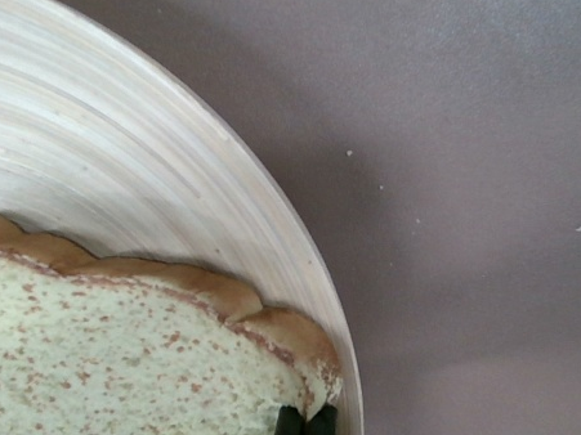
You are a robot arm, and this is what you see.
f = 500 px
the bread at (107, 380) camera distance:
15cm
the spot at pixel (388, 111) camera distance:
18cm
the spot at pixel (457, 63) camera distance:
17cm
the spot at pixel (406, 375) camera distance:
20cm
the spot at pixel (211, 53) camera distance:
18cm
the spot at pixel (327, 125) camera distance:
18cm
